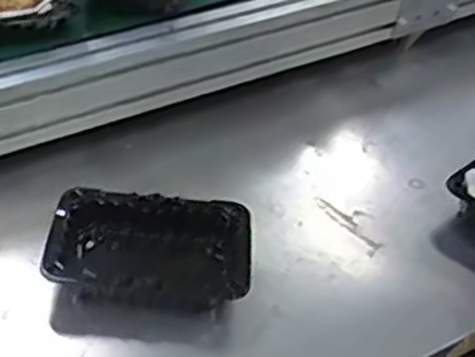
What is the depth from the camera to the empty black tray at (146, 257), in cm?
72.5
